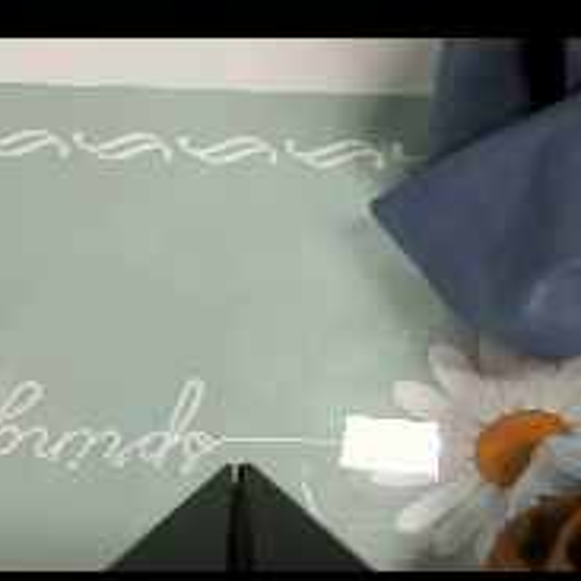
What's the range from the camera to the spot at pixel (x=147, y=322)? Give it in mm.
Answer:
Approx. 293 mm
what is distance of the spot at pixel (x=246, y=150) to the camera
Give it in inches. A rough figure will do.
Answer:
Approx. 10 in
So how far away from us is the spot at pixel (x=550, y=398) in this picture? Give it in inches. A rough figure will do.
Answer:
Approx. 12 in
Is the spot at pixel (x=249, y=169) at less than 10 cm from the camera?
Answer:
No
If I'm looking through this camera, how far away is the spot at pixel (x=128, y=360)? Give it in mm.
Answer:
Approx. 299 mm
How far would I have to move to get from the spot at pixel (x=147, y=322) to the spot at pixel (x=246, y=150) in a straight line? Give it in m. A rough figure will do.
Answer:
Approx. 0.08 m
